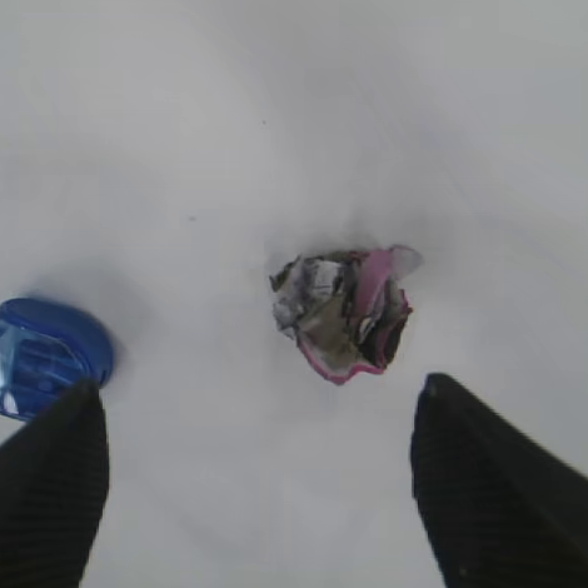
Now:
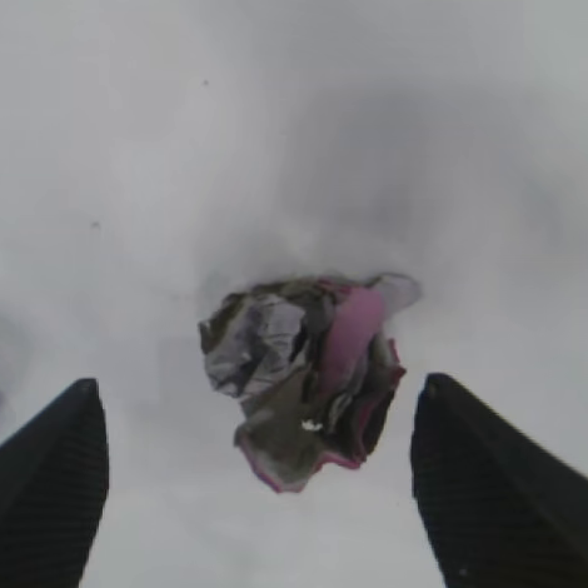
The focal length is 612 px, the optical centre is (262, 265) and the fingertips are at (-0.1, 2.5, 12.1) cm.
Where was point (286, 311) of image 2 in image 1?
[328, 266]
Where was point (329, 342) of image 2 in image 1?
[358, 288]
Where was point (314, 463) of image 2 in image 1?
[350, 364]
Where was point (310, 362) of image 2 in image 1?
[345, 292]
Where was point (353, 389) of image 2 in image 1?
[375, 316]
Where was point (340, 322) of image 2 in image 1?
[365, 271]
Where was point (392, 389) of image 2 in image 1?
[403, 318]
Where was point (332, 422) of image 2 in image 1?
[361, 336]
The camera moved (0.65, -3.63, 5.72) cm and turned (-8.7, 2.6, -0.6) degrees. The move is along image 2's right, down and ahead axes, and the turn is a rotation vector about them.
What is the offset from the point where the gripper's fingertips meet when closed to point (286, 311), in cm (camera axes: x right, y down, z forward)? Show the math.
Same point in image 1: (328, 266)
Lens distortion: small
With the camera's turn undone = (328, 266) rotated by (8.7, -2.6, 0.6) degrees = (301, 173)
Shift in y = 173 - 311 = -138 px
Pixels from centre = 173 - 265 = -92 px
Depth = (focal length * move down - pixels from centre * move ahead) / shift = (612 * (-3.63) - (-92) * 5.72) / (-138) = (-2221.56 - (-526.24)) / (-138) = -1695.32 / (-138) = 12.3 cm
Right of the camera = (x - centre x) * depth / focal length = (286 - 262) * 12.3 / 612 = 0.5 cm
Down from the camera = (y - centre y) * depth / focal length = (311 - 265) * 12.3 / 612 = 0.9 cm
From the fingertips = (right, down, depth) - fingertips = (0.5, 0.9, 12.3) - (-0.1, 2.5, 12.1) = (0.6, -1.6, 0.2) cm
Would closing now pinch that exact spot? maybe
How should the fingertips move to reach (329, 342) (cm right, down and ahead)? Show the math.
Same point in image 1: (358, 288)
Lens distortion: small
With the camera's turn undone = (358, 288) rotated by (8.7, -2.6, 0.6) degrees = (330, 196)
Shift in y = 196 - 342 = -146 px
Pixels from centre = 196 - 265 = -69 px
Depth = (focal length * move down - pixels from centre * move ahead) / shift = (612 * (-3.63) - (-69) * 5.72) / (-146) = (-2221.56 - (-394.68)) / (-146) = -1826.88 / (-146) = 12.5 cm
Right of the camera = (x - centre x) * depth / focal length = (329 - 262) * 12.5 / 612 = 1.4 cm
Down from the camera = (y - centre y) * depth / focal length = (342 - 265) * 12.5 / 612 = 1.6 cm
From the fingertips = (right, down, depth) - fingertips = (1.4, 1.6, 12.5) - (-0.1, 2.5, 12.1) = (1.5, -0.9, 0.4) cm
Would closing now pinch that exact spot? maybe
